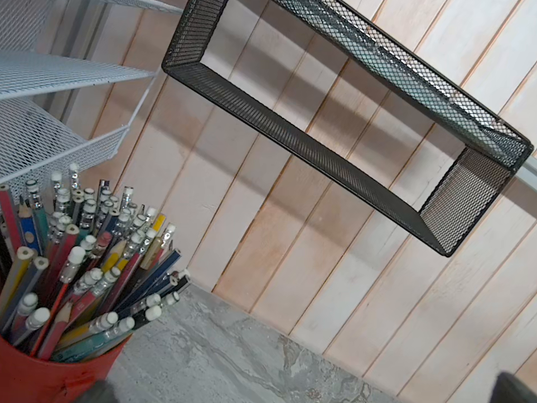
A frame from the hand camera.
For alignment with the pencil cup @ (14, 391), the direction of travel is left.
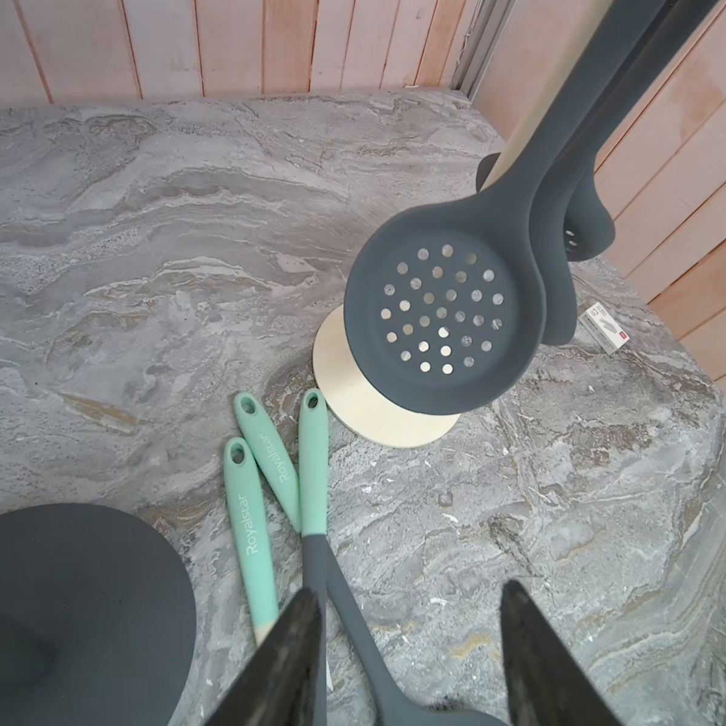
For alignment with the mint handle @ (262, 437), the direction of travel is left.
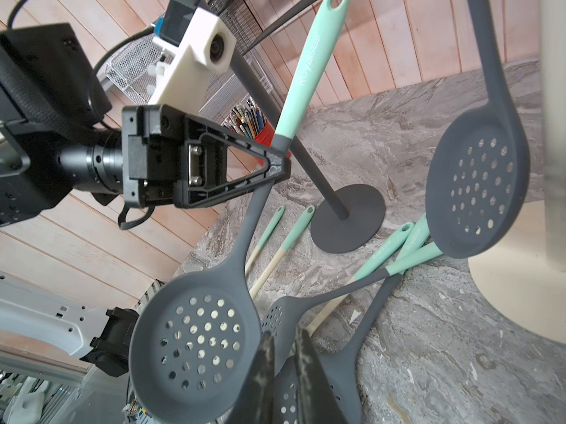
For alignment with the teal handle @ (327, 25), the direction of travel is right.
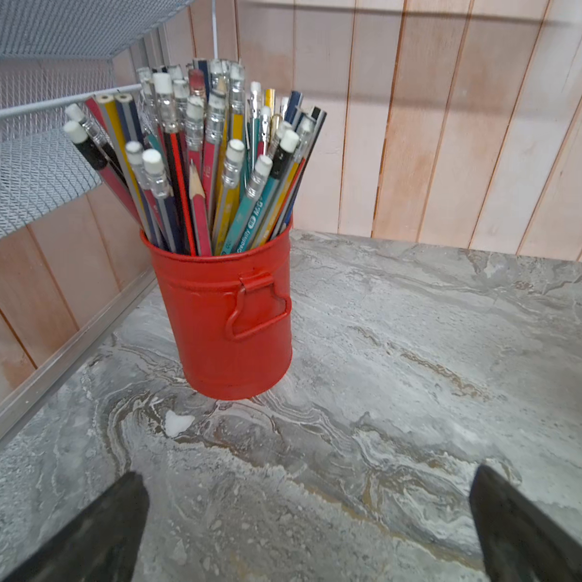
For alignment with the red pencil cup @ (225, 296), the direction of travel is left.
